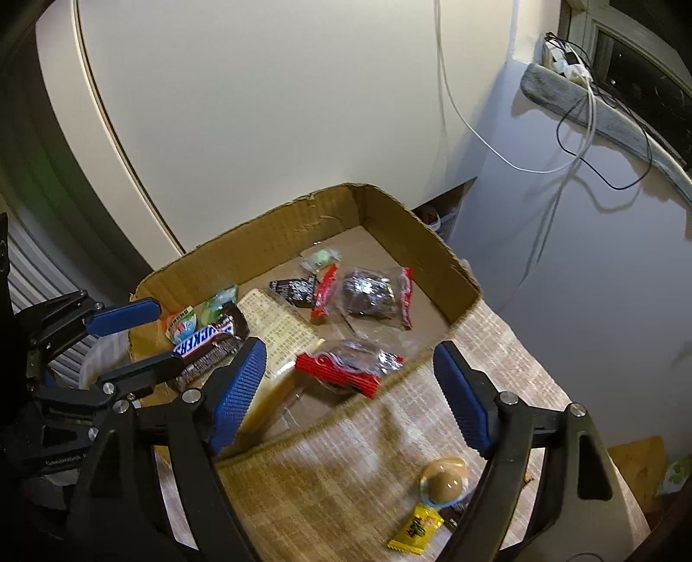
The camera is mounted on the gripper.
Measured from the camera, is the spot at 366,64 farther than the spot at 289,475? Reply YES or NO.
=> YES
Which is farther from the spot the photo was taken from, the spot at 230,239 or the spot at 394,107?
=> The spot at 394,107 is deeper.
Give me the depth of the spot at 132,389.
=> Close to 9.4cm.
